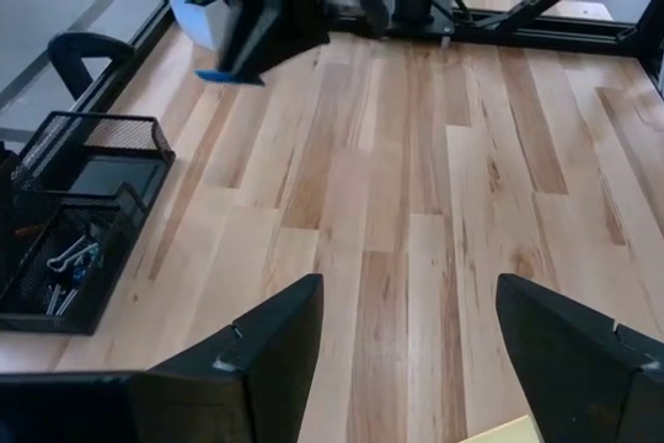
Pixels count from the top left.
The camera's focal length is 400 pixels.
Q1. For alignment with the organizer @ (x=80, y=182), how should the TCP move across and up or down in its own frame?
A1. Left: 31.9 cm, down: 4.1 cm.

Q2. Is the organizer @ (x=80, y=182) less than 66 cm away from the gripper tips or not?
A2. Yes.

